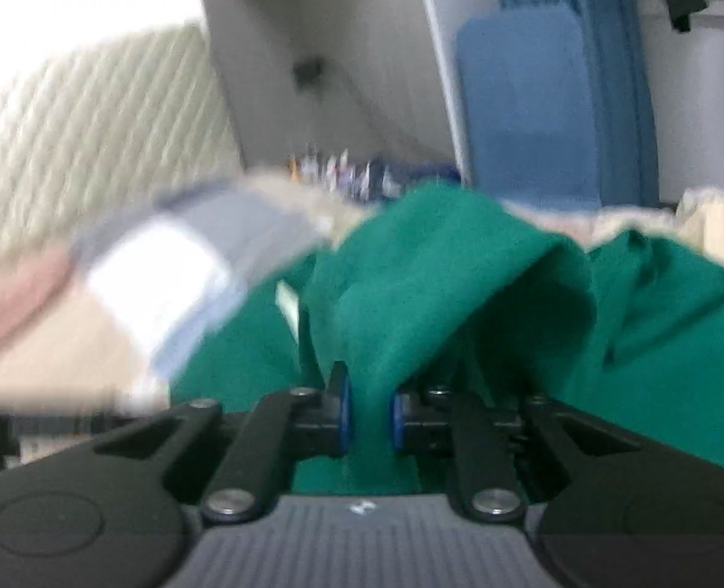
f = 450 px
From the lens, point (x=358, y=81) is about 134.9 cm away.
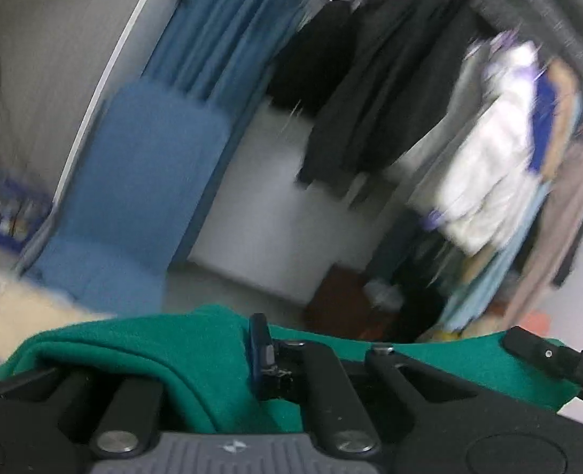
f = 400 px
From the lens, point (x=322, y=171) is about 124.0 cm away.
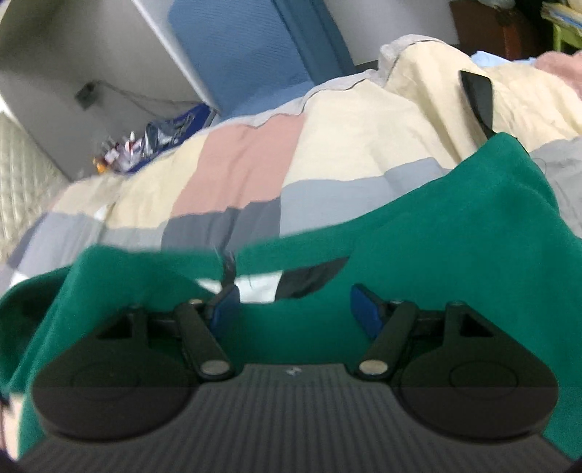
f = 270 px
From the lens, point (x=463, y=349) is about 5.6 cm away.
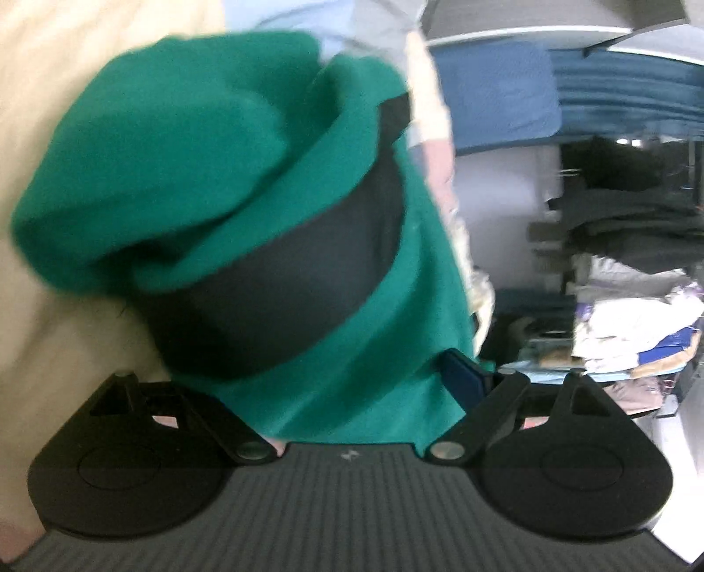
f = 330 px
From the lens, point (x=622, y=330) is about 104.6 cm away.
